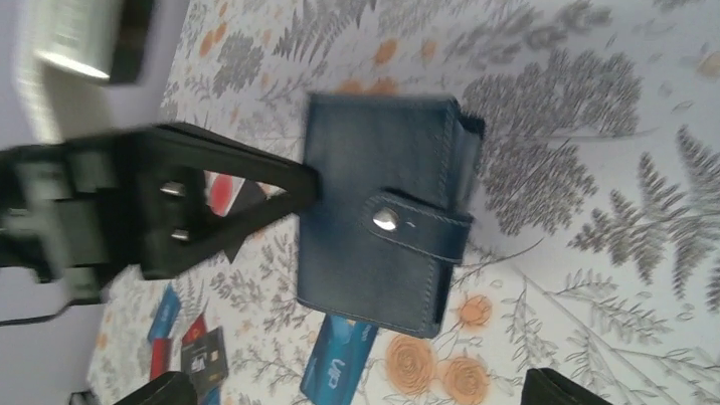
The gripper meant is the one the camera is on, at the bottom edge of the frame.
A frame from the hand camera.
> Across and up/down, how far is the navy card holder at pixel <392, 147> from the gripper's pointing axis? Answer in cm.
1.1 cm to the right; 2.8 cm up
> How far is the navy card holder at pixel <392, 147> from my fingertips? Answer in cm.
around 11.6 cm
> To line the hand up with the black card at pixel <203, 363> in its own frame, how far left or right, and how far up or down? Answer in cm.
16.5 cm to the left; 23.4 cm down
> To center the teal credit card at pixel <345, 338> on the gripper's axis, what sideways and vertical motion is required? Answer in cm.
1.4 cm to the left; 13.0 cm down
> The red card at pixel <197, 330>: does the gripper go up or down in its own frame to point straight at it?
down
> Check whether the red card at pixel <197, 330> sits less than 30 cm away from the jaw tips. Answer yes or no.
no
